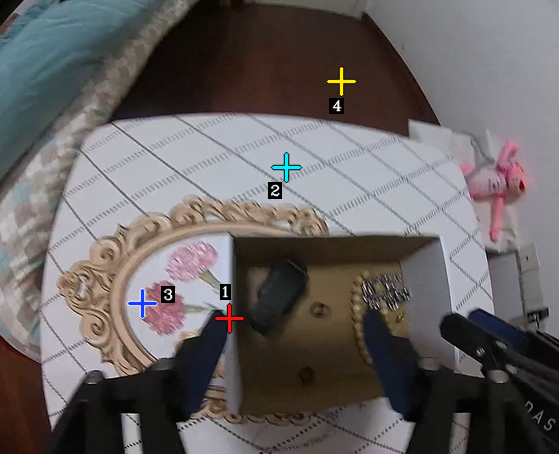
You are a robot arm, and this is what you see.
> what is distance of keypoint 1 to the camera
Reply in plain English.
It's 14.4cm away.
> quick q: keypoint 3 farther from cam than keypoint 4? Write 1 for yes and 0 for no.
0
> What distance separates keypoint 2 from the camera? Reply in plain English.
Approximately 27.6cm.
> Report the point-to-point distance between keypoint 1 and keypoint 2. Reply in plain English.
18.1cm
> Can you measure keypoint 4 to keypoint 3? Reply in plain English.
roughly 119.1cm
